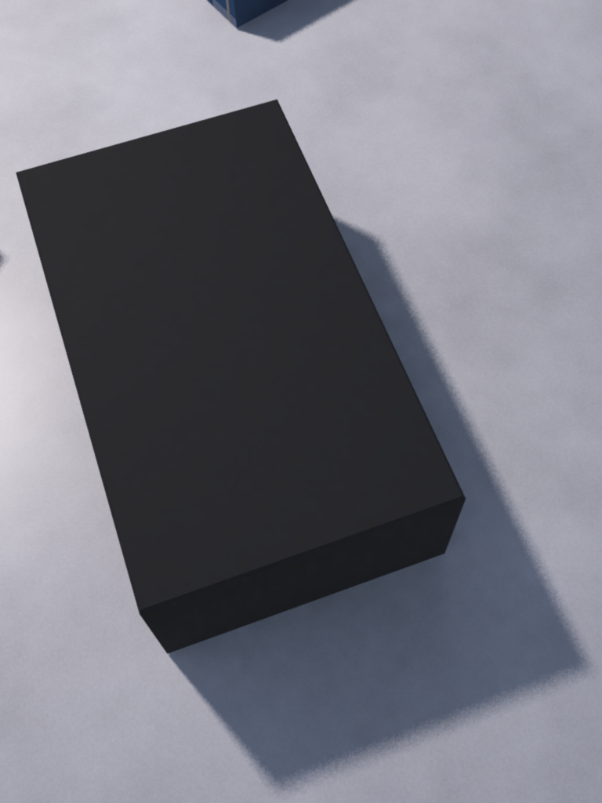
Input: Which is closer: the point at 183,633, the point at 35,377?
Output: the point at 183,633
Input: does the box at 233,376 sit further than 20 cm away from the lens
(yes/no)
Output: yes
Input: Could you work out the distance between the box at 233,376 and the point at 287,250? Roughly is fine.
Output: approx. 5 cm
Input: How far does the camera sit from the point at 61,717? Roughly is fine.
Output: approx. 27 cm
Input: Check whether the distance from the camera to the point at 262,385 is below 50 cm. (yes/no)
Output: yes
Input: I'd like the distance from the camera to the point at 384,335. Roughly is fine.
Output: approx. 27 cm
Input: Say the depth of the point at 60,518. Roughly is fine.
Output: approx. 30 cm
